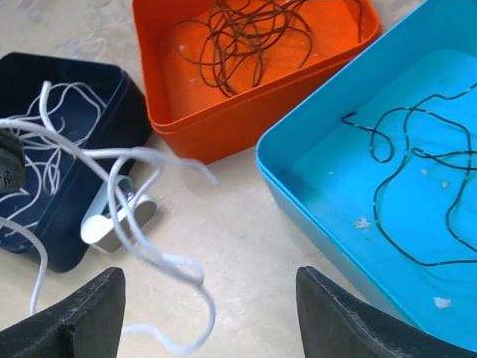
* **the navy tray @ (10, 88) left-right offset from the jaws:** 0.22 m left.
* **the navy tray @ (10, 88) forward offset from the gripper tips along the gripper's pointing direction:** 0.33 m.
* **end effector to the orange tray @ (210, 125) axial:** 0.19 m.
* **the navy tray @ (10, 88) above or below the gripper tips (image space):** Above.
